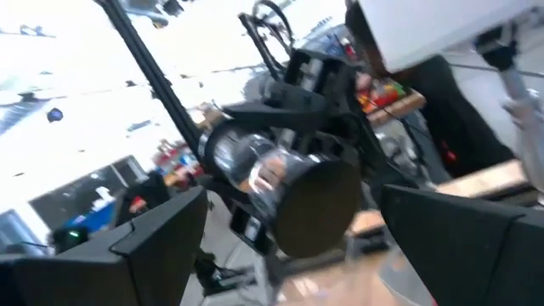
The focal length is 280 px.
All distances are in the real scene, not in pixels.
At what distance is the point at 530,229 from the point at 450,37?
15.24 inches

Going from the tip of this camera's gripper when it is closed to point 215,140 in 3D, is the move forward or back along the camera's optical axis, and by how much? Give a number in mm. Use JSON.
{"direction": "forward", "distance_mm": 64}

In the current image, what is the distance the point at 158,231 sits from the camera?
2.82 inches

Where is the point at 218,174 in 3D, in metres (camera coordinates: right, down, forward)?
(-0.033, 0.014, 0.179)

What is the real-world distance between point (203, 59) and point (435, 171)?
381.7 centimetres

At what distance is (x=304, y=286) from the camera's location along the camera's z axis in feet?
2.183

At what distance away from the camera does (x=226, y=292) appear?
837mm

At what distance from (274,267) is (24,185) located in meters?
4.583

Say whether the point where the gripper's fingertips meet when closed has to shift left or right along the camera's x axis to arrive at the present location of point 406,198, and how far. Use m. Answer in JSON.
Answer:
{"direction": "right", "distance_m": 0.034}

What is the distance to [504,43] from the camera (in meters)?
0.351

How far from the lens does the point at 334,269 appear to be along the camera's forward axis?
659 mm

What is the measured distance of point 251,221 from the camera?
0.268 metres

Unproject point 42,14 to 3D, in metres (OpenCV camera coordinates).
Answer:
(-2.377, -1.433, 2.850)

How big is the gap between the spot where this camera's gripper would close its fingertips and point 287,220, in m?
0.014

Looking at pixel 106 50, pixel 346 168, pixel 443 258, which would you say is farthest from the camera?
pixel 106 50

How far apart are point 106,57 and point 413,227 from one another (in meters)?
4.574

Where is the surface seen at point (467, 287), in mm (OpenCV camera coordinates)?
(49, 33, 68)

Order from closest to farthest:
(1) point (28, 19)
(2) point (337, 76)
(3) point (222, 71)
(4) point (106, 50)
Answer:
(2) point (337, 76) < (1) point (28, 19) < (4) point (106, 50) < (3) point (222, 71)

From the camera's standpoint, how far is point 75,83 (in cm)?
373.1

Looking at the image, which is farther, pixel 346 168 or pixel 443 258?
pixel 346 168

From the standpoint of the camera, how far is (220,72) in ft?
15.295

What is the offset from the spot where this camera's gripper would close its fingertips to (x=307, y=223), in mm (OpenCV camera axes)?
(6, 13, 13)

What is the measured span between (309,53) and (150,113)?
4.557 metres

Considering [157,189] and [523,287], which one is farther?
[157,189]

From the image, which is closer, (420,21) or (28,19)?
(420,21)

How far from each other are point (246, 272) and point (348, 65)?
76.8 cm

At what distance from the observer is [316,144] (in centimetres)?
24.3
